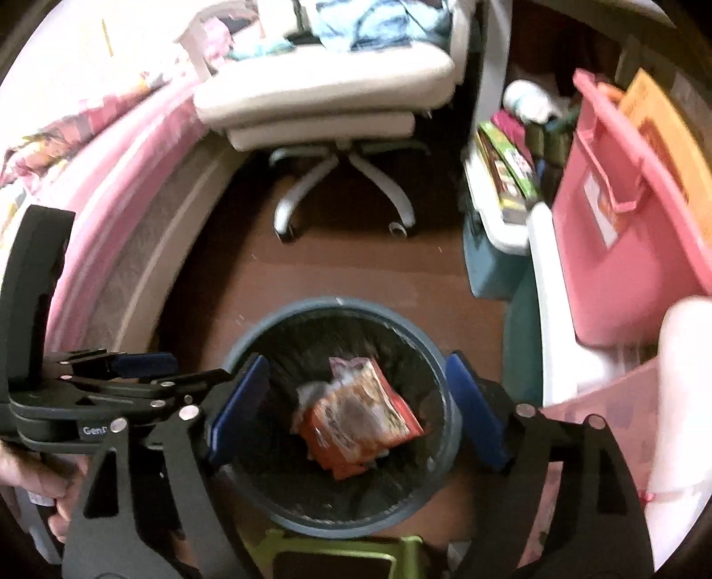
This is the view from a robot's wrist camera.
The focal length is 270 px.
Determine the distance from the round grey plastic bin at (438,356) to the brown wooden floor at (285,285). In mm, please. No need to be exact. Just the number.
504

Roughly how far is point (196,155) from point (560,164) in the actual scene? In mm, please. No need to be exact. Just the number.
744

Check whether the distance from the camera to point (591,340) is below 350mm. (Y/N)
Y

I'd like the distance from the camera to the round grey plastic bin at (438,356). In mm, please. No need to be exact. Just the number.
279

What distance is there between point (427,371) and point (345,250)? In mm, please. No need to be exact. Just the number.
492

